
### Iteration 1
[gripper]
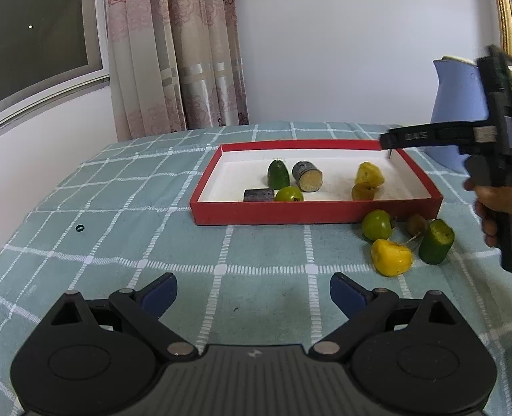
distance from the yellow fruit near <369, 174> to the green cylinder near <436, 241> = 13 cm
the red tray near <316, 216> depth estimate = 27 cm

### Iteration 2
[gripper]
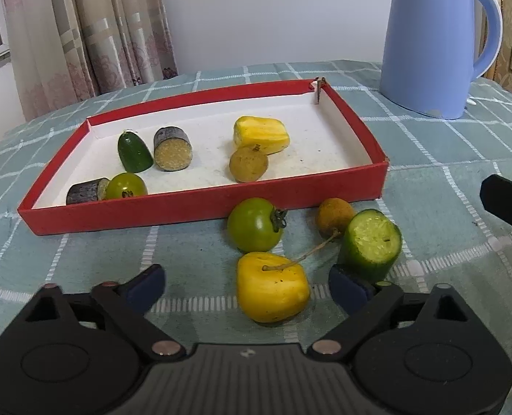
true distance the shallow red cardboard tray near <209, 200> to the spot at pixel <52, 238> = 16 cm

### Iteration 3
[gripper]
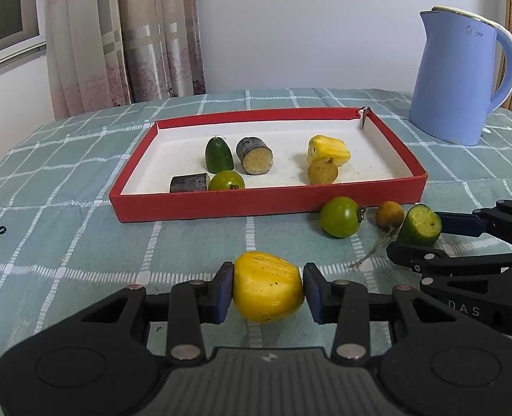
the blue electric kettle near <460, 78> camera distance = 33 cm

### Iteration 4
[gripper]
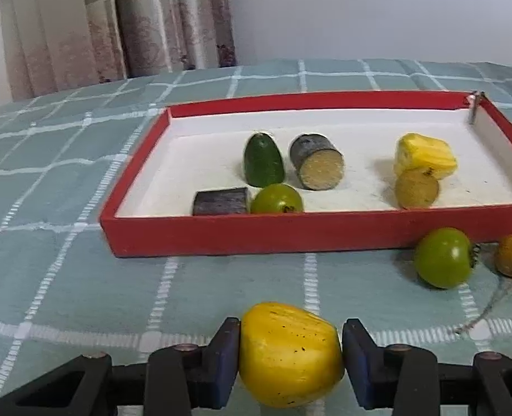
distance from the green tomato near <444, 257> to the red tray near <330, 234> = 7 cm
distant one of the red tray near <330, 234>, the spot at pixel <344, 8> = The spot at pixel <344, 8>
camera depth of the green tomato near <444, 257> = 21 cm
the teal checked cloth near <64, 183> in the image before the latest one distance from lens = 33 cm
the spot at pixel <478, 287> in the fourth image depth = 22 cm
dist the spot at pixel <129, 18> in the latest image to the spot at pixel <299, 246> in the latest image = 81 cm
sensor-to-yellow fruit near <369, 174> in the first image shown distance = 30 cm
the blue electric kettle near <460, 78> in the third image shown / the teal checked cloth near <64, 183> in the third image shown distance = 62 cm
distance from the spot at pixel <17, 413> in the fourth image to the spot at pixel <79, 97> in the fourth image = 60 cm
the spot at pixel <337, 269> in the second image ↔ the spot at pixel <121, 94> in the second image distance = 53 cm
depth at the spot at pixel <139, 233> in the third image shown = 25 cm
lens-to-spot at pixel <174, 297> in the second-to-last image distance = 9 cm
